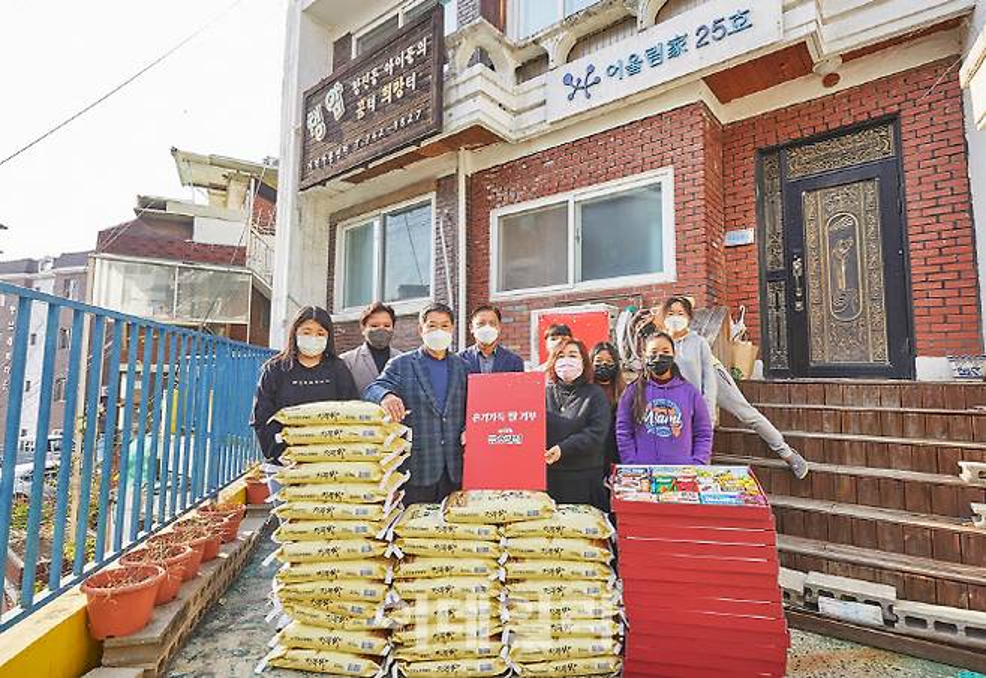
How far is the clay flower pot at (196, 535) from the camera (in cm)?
320.1
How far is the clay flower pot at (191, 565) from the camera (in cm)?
295.9
